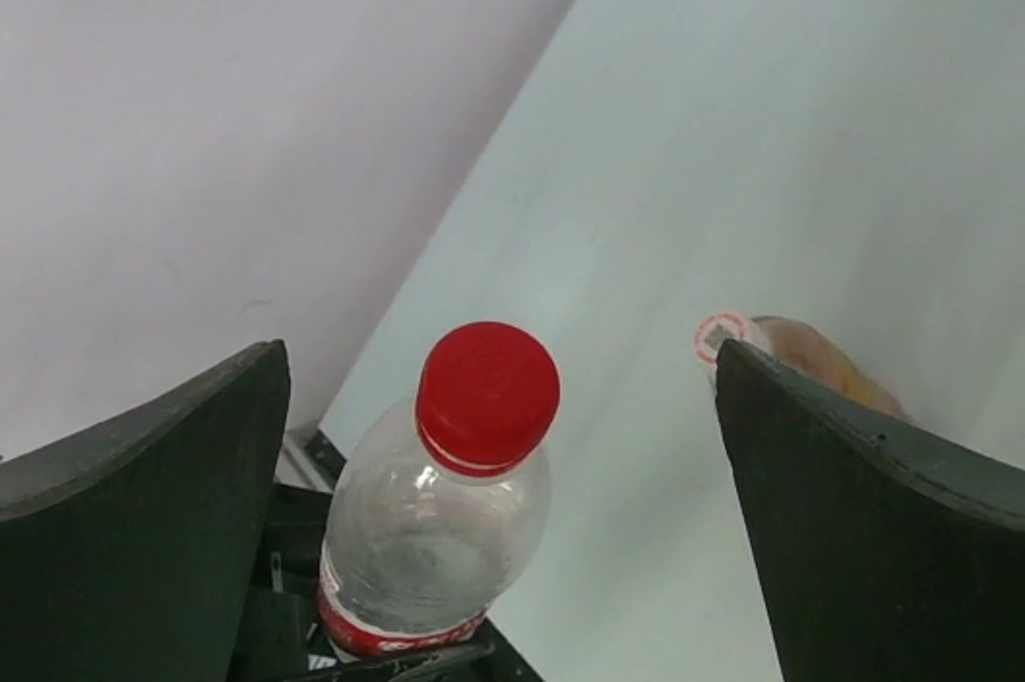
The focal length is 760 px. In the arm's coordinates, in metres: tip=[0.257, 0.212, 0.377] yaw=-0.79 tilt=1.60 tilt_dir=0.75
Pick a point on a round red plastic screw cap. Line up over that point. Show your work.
Round red plastic screw cap: pixel (491, 394)
Spot straight below the gripper: (557, 394)
Offset right in the image ~ -0.011 m
Offset up in the image ~ 0.001 m
Image right, in the arm's axes = (cos(yaw), sin(yaw)) = (cos(-0.79), sin(-0.79)) = (0.704, -0.710)
Image up, in the arm's axes = (-sin(yaw), cos(yaw)) = (0.710, 0.704)
Move = offset right * image right + offset up * image up = -0.011 * (0.704, -0.710) + 0.001 * (0.710, 0.704) = (-0.007, 0.009) m
Target = tip + move = (0.257, 0.212) + (-0.007, 0.009) = (0.250, 0.221) m
Length of the move = sqrt((-0.007)**2 + 0.009**2) = 0.011 m
Lined up before the move (within 0.02 m)? 0.011 < 0.02, so yes
